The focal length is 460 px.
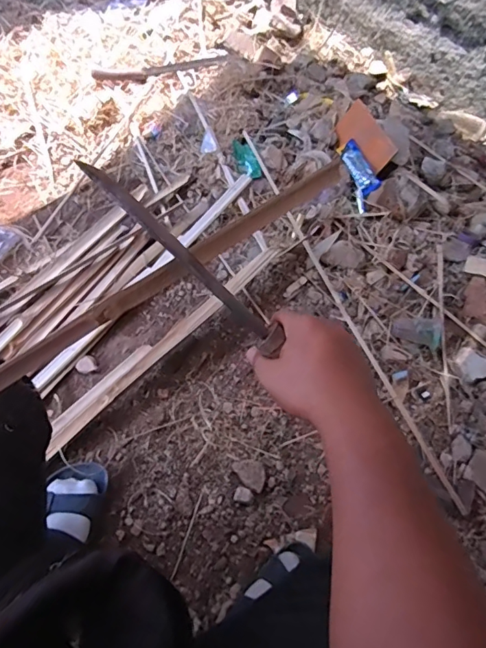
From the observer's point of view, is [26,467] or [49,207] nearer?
[26,467]

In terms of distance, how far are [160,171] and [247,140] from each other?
0.743ft

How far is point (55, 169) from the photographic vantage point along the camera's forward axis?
1.126 metres

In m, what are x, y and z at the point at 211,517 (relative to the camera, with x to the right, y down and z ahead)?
(-0.051, 0.319, 0.763)

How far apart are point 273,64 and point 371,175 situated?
1.619 ft

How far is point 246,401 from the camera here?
878 millimetres

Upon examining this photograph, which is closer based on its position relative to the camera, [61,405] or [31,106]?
[61,405]

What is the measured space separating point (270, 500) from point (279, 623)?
17.14 inches

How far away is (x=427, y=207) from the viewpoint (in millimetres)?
1107

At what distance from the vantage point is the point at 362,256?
100.7 centimetres

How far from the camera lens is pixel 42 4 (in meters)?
1.382

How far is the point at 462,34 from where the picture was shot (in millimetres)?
1218

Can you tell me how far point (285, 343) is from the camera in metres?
0.409

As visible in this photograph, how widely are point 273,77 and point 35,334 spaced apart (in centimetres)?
94.4

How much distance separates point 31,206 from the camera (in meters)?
1.074

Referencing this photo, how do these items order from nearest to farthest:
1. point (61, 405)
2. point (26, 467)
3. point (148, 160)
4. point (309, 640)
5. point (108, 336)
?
point (309, 640) < point (26, 467) < point (61, 405) < point (108, 336) < point (148, 160)

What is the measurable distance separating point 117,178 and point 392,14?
914mm

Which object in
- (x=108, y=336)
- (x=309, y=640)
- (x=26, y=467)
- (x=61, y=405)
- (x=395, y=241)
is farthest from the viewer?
(x=395, y=241)

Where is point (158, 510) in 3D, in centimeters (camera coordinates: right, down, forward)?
(-13.9, 30.5, 75.9)

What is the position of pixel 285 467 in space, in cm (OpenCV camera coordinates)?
(7.6, 25.3, 81.8)

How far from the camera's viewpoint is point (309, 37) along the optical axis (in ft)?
4.619

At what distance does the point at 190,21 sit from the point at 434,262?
100.6cm
